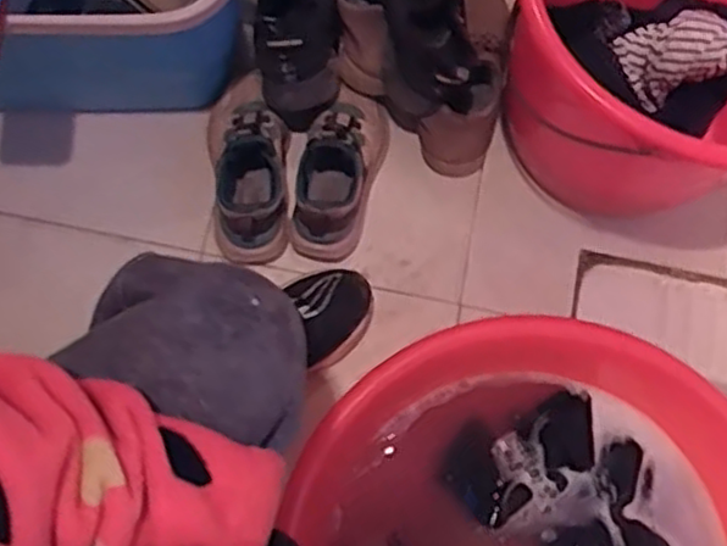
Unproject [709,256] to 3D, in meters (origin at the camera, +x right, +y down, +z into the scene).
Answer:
(0.415, -0.021, 0.975)

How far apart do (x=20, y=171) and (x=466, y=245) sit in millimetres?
554

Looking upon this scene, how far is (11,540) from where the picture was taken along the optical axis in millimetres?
338

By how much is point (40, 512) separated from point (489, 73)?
28.93 inches

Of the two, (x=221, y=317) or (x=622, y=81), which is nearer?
(x=221, y=317)

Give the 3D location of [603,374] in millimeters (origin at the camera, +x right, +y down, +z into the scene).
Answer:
(246, 103, 843)

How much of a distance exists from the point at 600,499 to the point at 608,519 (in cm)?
2.0

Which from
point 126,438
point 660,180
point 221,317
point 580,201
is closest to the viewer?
point 126,438

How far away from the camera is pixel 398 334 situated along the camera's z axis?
3.055ft

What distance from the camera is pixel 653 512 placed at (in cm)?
83.7

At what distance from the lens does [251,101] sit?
3.019 ft

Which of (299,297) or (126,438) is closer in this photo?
(126,438)

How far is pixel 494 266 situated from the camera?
37.54 inches

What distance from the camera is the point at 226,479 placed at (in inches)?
15.65

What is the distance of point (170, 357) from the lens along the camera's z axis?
407mm

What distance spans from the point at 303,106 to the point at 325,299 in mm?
227

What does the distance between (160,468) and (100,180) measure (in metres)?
0.656

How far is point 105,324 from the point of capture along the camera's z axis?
1.457 feet

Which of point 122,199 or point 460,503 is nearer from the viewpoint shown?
point 460,503

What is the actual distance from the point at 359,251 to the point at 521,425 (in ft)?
0.875

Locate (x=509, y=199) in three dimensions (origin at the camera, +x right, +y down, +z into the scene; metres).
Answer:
(0.175, -0.090, 0.968)

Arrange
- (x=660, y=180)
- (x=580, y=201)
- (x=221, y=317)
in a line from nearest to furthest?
1. (x=221, y=317)
2. (x=660, y=180)
3. (x=580, y=201)

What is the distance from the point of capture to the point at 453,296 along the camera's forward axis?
0.947m
